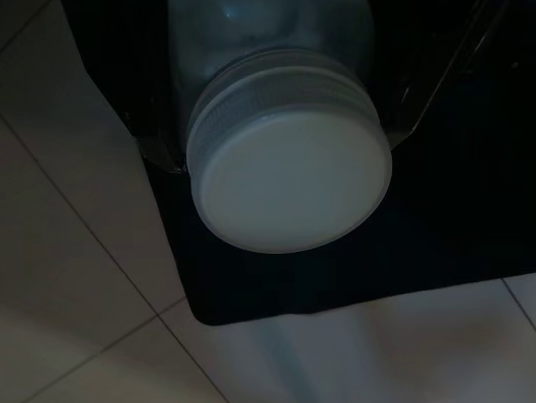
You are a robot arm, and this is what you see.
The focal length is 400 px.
[INFO] the white cap grasp width: 3.1 cm
